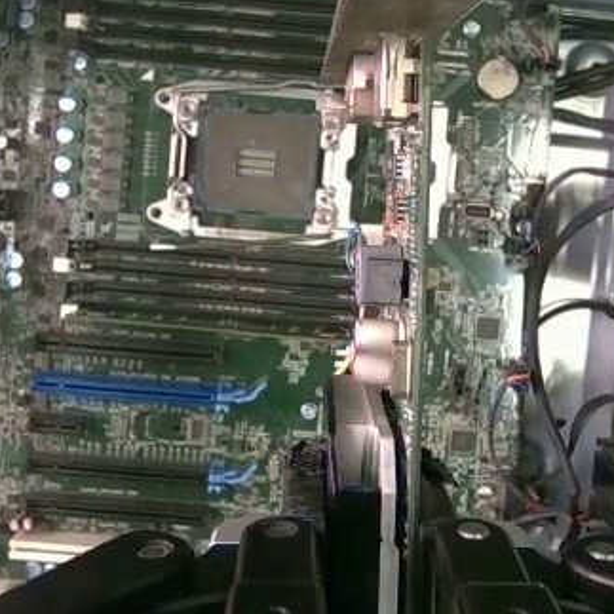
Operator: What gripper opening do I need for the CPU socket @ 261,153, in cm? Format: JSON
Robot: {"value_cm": 8.6}
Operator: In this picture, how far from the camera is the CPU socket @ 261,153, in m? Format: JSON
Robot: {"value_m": 0.366}
